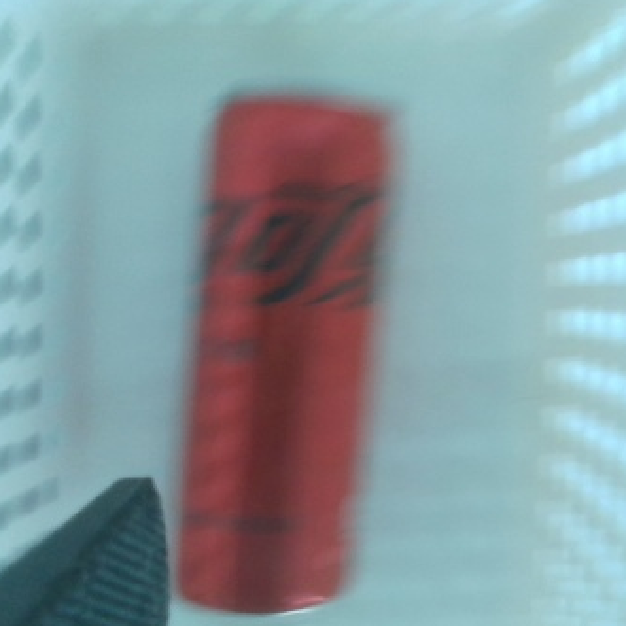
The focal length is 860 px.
### How wide is the whole slim red soda can, so I know how far to open the claw?
Options: 8.5 cm | 16.3 cm | 4.4 cm
4.4 cm

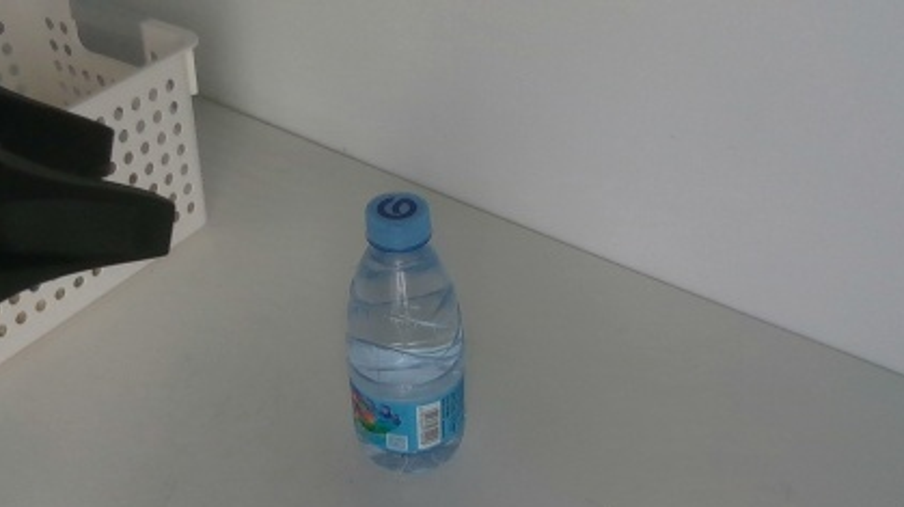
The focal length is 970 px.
### How wide is the bottle, so I know how far to open the claw?
Options: 5.8 cm | 9.3 cm
5.8 cm

